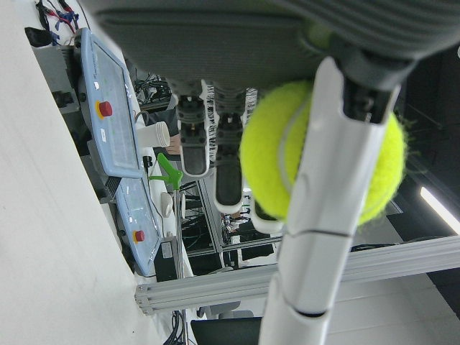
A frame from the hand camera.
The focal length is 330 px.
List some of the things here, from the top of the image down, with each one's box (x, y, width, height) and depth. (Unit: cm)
1. white cup: [137, 121, 33, 26]; 101.2 cm
2. green plastic clamp: [149, 153, 34, 37]; 121.6 cm

